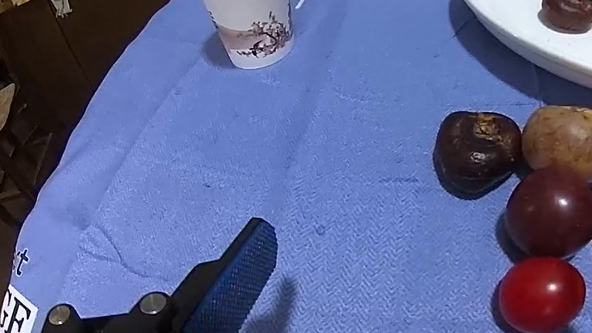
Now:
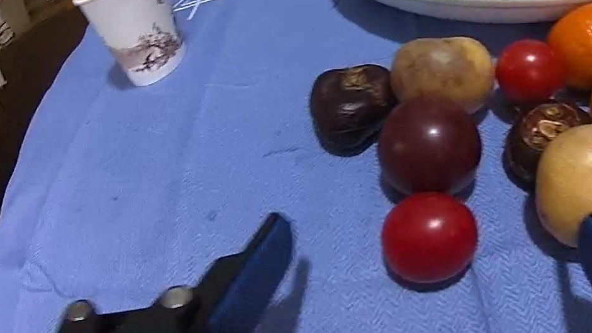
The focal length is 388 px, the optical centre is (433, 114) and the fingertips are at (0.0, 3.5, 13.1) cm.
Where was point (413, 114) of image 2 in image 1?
[547, 182]
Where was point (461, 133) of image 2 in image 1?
[587, 209]
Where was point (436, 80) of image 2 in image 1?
[571, 153]
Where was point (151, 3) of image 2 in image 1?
out of view
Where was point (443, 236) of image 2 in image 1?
[559, 299]
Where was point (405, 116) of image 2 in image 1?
[539, 183]
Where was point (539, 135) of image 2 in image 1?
out of view
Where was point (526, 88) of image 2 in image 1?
out of view
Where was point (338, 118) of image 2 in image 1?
[469, 165]
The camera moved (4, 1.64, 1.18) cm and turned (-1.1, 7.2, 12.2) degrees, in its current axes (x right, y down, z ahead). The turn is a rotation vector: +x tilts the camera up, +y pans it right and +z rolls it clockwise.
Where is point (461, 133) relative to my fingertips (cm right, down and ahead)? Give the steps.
Match in image 1: (587, 209)
Lens distortion: too large to triangulate
Depth ≈ 14.0 cm
Right of the camera = (x - centre x) · depth / focal length = (461 - 433) · 14.0 / 388 = 1.0 cm
Down from the camera = (y - centre y) · depth / focal length = (133 - 114) · 14.0 / 388 = 0.7 cm
From the fingertips = (right, down, depth) - fingertips = (1.0, 0.7, 14.0) - (0.0, 3.5, 13.1) = (1.0, -2.8, 0.9) cm
Between the fingers? no
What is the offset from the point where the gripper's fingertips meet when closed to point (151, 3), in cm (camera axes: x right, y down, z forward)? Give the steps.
Match in image 1: out of view, so can't triangulate
Depth ≈ 19.9 cm
Right of the camera ≈ -18.7 cm
Down from the camera ≈ -7.4 cm
From the fingertips = (right, down, depth) - fingertips = (-18.7, -7.4, 19.9) - (0.0, 3.5, 13.1) = (-18.7, -10.9, 6.8) cm
Between the fingers? no
